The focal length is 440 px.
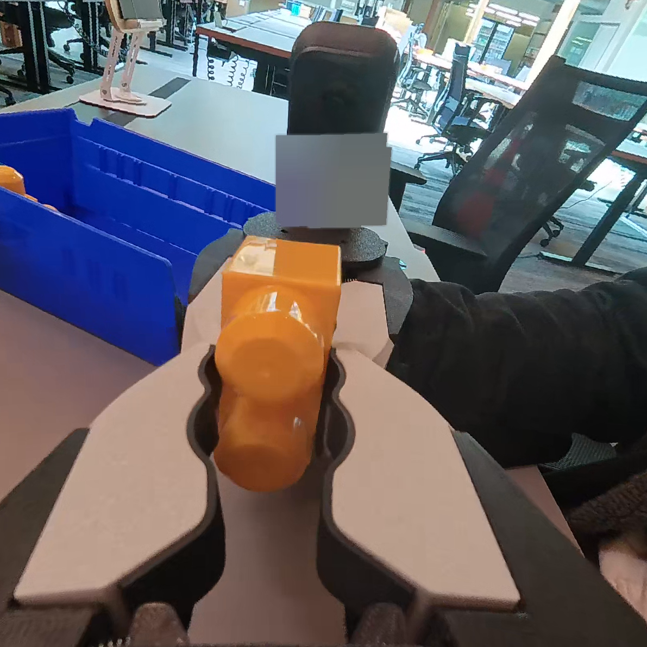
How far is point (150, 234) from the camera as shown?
0.51 metres

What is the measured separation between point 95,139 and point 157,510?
532mm

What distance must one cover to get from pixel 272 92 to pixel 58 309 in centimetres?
308.5

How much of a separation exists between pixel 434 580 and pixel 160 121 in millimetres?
1128

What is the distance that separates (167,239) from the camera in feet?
1.67

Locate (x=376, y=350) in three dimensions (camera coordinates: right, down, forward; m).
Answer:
(0.019, 0.011, 0.165)

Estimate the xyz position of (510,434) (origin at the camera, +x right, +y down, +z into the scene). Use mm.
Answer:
(148, 93, 360)

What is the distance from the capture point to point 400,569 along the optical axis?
63 mm

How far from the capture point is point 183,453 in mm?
80

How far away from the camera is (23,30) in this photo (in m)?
3.34

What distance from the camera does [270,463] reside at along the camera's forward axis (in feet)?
0.37

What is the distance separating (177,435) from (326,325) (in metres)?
0.05

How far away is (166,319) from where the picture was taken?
30.5 cm

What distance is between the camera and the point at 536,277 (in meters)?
2.93

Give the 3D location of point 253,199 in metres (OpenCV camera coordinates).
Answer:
(-0.075, -0.123, 0.468)

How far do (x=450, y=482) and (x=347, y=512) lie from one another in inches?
0.84

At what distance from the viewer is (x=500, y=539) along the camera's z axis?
0.229ft
